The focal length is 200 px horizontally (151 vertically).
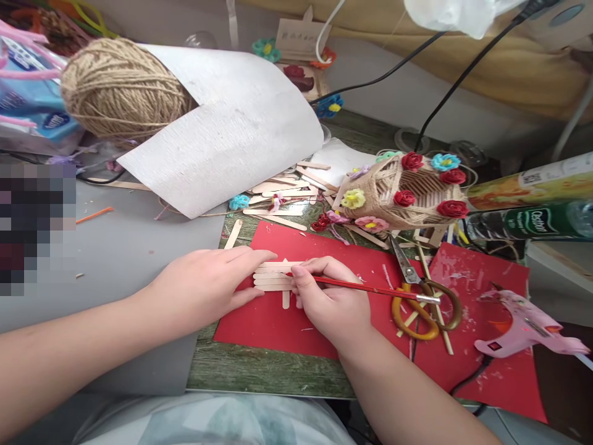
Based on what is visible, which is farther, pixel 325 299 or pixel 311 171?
pixel 311 171

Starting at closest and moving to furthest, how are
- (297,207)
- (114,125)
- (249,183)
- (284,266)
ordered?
(114,125)
(249,183)
(284,266)
(297,207)

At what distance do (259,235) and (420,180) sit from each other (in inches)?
9.68

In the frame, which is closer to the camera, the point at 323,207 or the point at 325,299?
the point at 325,299

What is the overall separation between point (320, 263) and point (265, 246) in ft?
0.264

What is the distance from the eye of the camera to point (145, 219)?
0.212m

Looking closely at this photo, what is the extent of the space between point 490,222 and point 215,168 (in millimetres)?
493

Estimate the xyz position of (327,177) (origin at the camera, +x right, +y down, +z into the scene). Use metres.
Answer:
(0.046, -0.096, 0.339)

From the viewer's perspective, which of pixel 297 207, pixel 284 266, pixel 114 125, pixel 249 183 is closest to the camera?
pixel 114 125

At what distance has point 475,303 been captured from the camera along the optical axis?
0.410 metres

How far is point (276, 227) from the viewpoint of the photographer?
11.23 inches

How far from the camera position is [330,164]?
346 millimetres

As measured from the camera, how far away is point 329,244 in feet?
1.031

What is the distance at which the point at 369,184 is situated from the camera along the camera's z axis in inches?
10.77

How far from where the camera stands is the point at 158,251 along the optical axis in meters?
0.212

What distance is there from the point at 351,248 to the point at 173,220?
26.6cm

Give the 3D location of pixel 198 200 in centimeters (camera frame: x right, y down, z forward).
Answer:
(-11.4, -3.4, 21.0)

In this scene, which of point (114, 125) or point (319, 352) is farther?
point (319, 352)

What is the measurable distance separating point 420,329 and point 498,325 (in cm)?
13.8

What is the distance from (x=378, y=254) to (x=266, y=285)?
192 millimetres

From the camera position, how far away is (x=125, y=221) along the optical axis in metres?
0.202

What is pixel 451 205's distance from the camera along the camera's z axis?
0.898 ft

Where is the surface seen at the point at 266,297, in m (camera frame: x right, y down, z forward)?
(-0.040, 0.136, 0.258)
